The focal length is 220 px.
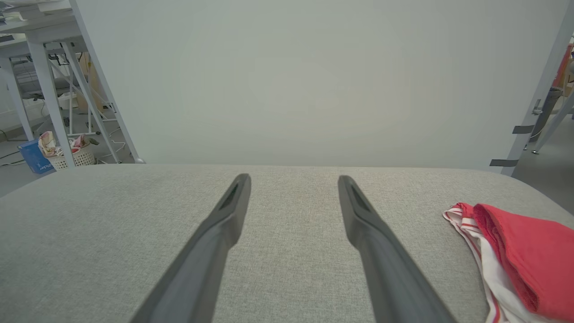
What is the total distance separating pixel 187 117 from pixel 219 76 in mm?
185

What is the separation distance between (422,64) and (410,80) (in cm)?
4.0

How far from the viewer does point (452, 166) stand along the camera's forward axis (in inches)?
23.09

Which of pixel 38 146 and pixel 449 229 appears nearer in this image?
pixel 449 229

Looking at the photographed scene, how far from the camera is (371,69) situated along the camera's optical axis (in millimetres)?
519

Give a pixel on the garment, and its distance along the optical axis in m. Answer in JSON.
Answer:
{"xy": [516, 265], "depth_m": 0.180}

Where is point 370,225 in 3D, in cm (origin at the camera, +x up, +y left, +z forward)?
(-2.3, -3.0, 7.7)

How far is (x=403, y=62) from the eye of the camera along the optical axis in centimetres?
49.8

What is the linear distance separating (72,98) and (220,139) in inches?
94.12

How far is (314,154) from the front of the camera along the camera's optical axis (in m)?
0.659

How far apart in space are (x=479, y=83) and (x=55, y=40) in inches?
57.50

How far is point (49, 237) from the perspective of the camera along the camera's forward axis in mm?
305

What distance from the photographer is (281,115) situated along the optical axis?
2.047ft

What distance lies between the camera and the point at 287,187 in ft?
1.239

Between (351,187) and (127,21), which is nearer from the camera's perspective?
(351,187)

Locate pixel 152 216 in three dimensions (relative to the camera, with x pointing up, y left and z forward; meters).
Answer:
(-0.084, 0.198, 0.327)

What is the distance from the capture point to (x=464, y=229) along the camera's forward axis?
25.5cm

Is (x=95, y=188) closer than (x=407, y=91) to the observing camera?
Yes
